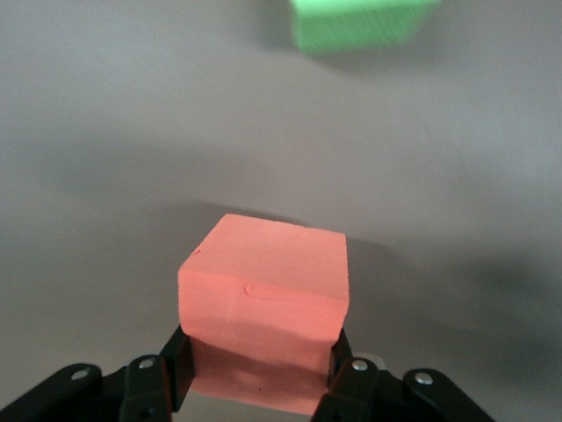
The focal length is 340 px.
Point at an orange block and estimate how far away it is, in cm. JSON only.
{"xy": [264, 285], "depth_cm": 11.6}
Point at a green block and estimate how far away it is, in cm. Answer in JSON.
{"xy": [327, 25], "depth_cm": 16.2}
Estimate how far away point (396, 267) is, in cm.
21.9
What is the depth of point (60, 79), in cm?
21.3
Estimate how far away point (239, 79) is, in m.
0.206
